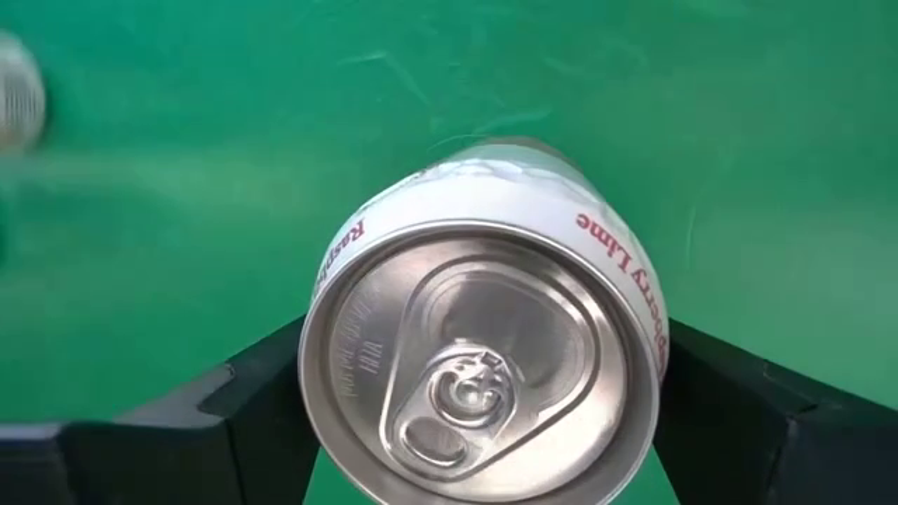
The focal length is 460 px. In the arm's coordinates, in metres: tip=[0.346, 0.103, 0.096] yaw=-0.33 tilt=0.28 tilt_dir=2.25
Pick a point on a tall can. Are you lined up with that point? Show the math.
Tall can: pixel (484, 341)
Spot straight below the gripper: (490, 327)
Error right in the image ≈ 0.003 m
Error up in the image ≈ 0.010 m (measured in the arm's xy plane; from this camera angle, the point appears below the landing spot)
Image right, in the arm's axes = (cos(yaw), sin(yaw)) = (cos(-0.33), sin(-0.33)) = (0.946, -0.324)
Image up, in the arm's axes = (-sin(yaw), cos(yaw)) = (0.324, 0.946)
Move = error right × image right + error up × image up = 0.003 × (0.946, -0.324) + 0.010 × (0.324, 0.946) = (0.006, 0.008) m
Target = tip + move = (0.346, 0.103) + (0.006, 0.008) = (0.352, 0.111) m
Length of the move = √(0.006² + 0.008²) = 0.010 m
Lined up (within 0.02 m)? 0.010 < 0.02, so yes
